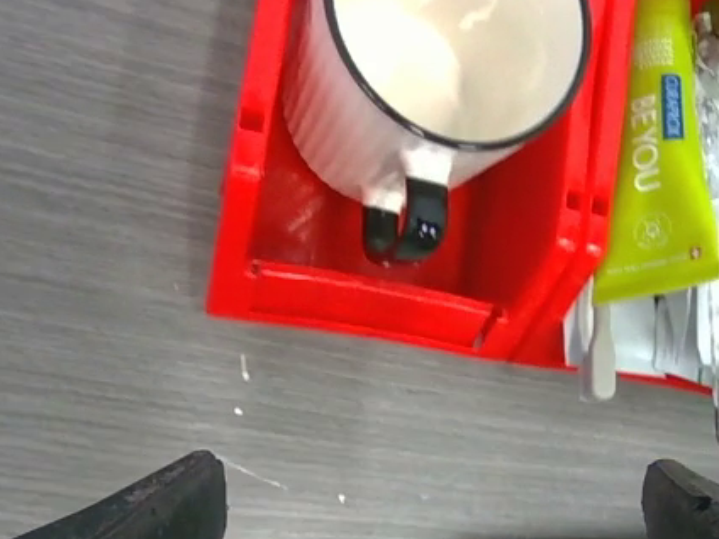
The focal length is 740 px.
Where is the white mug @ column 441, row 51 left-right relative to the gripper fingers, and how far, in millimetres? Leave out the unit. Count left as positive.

-2

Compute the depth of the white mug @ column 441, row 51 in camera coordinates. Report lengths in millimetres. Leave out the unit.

241

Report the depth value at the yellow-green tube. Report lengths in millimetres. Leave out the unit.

254

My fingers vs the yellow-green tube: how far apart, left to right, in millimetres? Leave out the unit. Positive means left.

-78

